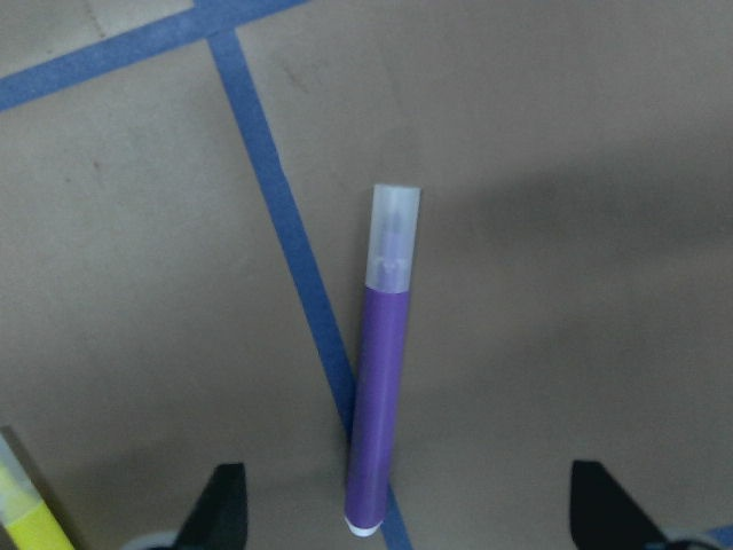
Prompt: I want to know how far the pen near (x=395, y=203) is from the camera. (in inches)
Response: 7.0

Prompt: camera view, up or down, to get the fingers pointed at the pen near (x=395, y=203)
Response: up

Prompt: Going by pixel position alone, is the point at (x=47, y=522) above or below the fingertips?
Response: below

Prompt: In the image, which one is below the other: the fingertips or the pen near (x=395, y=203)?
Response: the fingertips

